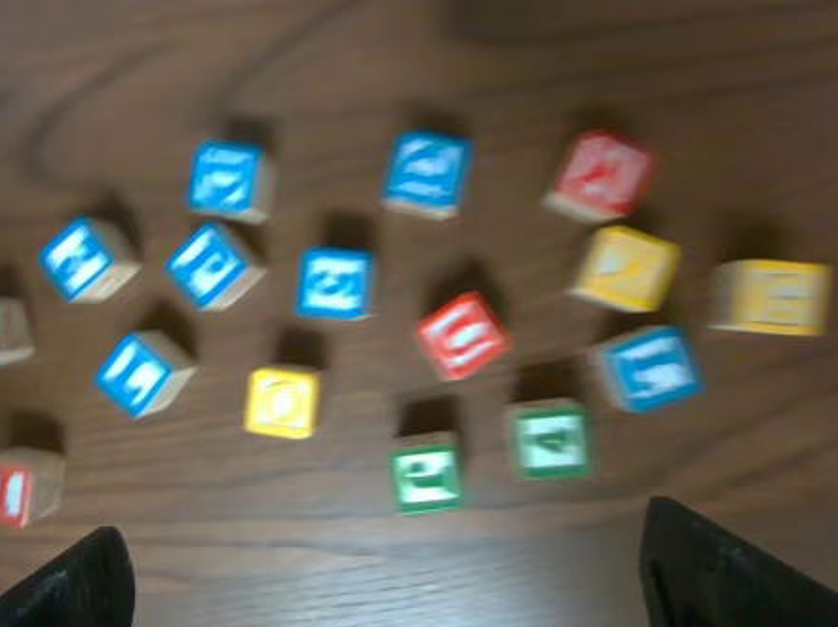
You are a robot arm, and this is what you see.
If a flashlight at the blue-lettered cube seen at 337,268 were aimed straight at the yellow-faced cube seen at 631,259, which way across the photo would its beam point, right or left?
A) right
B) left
A)
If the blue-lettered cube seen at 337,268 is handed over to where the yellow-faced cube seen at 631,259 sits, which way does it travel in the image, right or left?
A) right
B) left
A)
